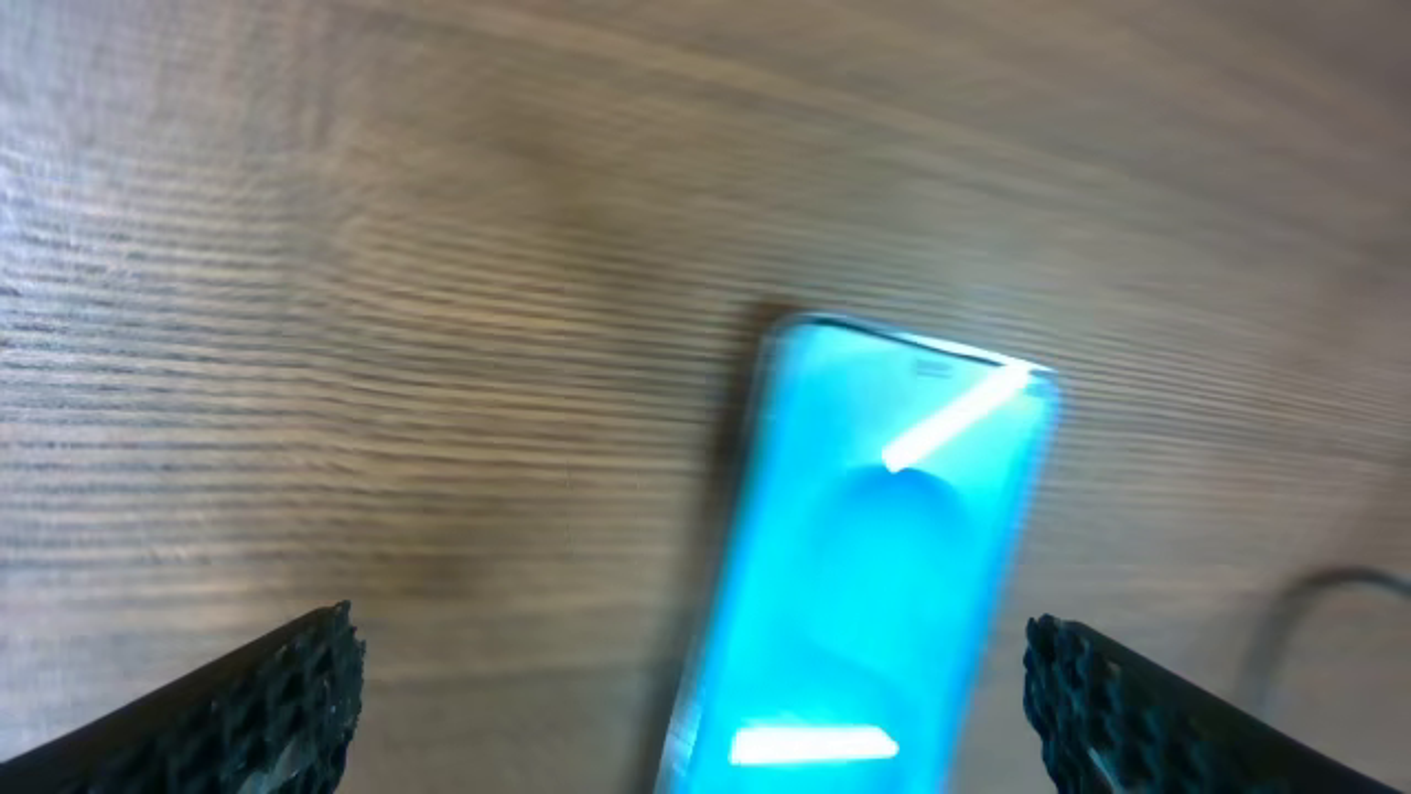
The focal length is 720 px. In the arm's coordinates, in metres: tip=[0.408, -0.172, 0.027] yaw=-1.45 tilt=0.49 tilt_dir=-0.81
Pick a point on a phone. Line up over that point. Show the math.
Phone: pixel (898, 417)
Where the gripper would land: (616, 548)
Error right in the picture ~ 0.055 m
Error up in the picture ~ 0.023 m
Picture right, in the arm's axes = (cos(yaw), sin(yaw)) = (cos(-1.45), sin(-1.45)) = (0.121, -0.993)
Picture up, in the arm's axes = (-sin(yaw), cos(yaw)) = (0.993, 0.121)
Move = error right * picture right + error up * picture up = 0.055 * (0.121, -0.993) + 0.023 * (0.993, 0.121) = (0.029, -0.052) m
New position = tip + move = (0.408, -0.172) + (0.029, -0.052) = (0.437, -0.224) m
Length of the move = sqrt(0.029**2 + (-0.052)**2) = 0.060 m
Lined up to begin with (within 0.02 m)? 0.060 >= 0.02, so no
